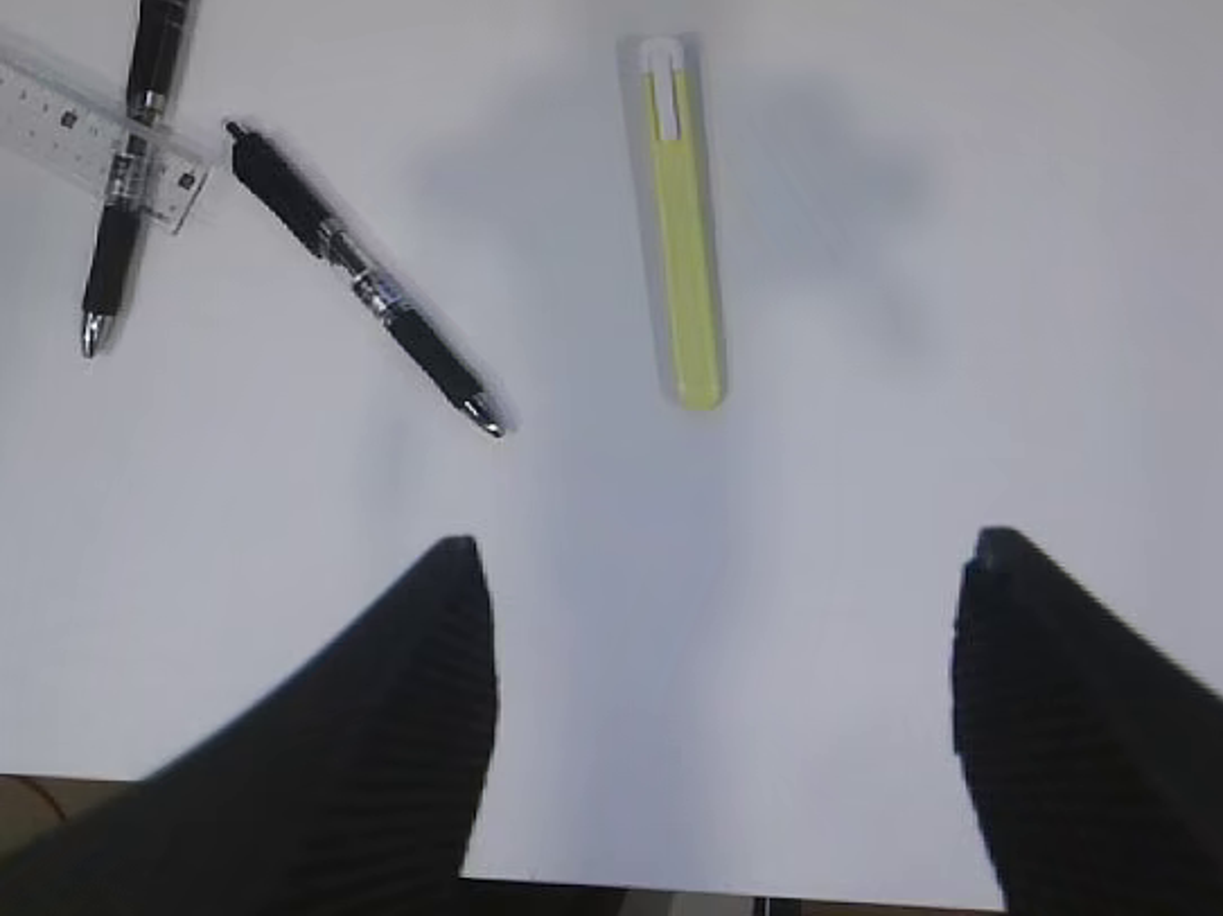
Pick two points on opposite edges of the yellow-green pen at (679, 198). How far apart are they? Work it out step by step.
Physical size ≈ 12.8 cm
Edge pixels: (663, 36), (701, 409)
Apparent size = √((701 - 663)² + (409 - 36)²) = 375 px
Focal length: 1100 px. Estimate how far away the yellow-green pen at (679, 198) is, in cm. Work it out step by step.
Distance = focal length × physical size / apparent size = 1100 × 12.8 / 375 = 37.5 cm
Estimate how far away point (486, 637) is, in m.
0.117
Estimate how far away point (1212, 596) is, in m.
0.361
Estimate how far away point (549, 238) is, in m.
0.388
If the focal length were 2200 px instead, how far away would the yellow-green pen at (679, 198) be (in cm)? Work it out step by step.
Distance = focal length × physical size / apparent size = 2200 × 12.8 / 375 = 75.1 cm
